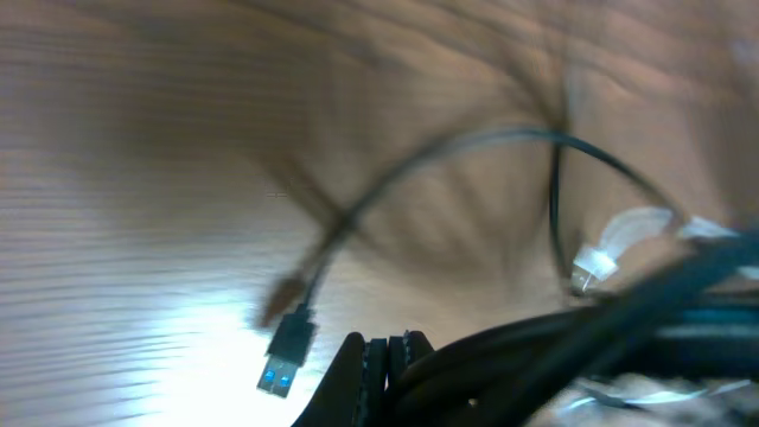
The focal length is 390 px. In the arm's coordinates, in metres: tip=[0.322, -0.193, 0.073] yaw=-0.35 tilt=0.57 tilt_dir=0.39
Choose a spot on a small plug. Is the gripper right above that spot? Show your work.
Small plug: pixel (288, 348)
Going straight down, the gripper lands at: (299, 275)
Error right in the image: about -0.006 m
Error up in the image: about -0.031 m
Image right, in the arm's axes = (cos(yaw), sin(yaw)) = (cos(-0.35), sin(-0.35)) = (0.939, -0.343)
Image up, in the arm's axes = (-sin(yaw), cos(yaw)) = (0.343, 0.939)
Move = error right * image right + error up * image up = -0.006 * (0.939, -0.343) + (-0.031) * (0.343, 0.939) = (-0.016, -0.027) m
New position = tip + move = (0.322, -0.193) + (-0.016, -0.027) = (0.306, -0.220) m
Length of the move = sqrt((-0.016)^2 + (-0.027)^2) = 0.031 m
Lined up (within 0.02 m)? 0.031 >= 0.02, so no
